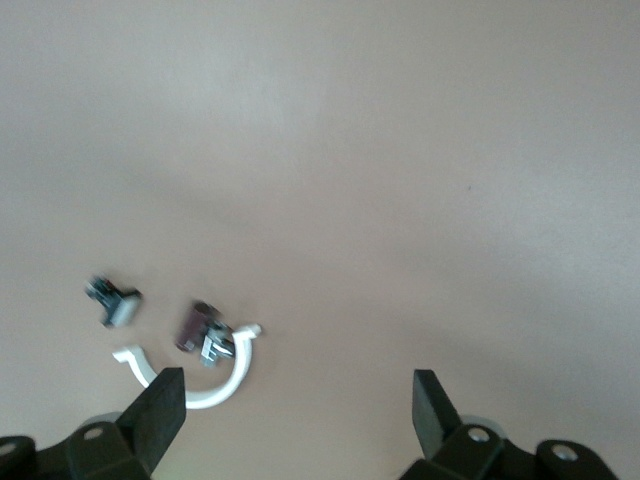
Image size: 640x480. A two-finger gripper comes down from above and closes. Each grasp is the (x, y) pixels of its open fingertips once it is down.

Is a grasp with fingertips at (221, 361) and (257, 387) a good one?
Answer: Yes

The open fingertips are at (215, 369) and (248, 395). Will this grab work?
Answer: Yes

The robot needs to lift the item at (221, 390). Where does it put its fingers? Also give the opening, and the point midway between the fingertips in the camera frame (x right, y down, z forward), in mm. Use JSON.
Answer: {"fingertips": [[227, 365], [251, 381]], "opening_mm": 37, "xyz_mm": [-109, 169, 505]}

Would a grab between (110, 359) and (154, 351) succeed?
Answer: Yes

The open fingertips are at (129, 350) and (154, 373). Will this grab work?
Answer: No

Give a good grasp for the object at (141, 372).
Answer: [[125, 369], [153, 347]]

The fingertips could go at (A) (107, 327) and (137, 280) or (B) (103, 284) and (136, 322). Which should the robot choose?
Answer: A

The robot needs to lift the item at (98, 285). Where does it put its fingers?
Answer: [[82, 286], [141, 311]]

